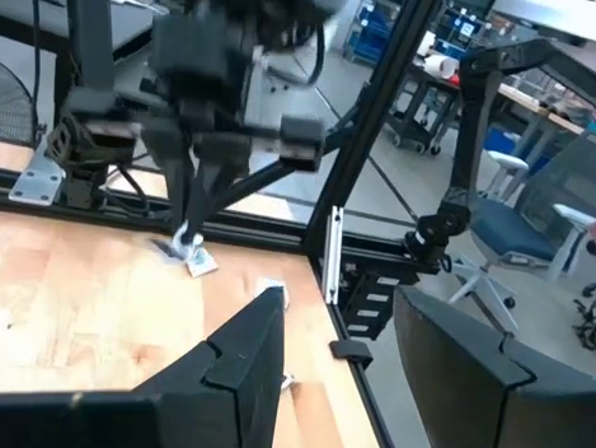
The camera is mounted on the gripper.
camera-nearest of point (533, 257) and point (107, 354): point (107, 354)
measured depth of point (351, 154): 0.610 m
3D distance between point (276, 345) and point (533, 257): 2.247 m
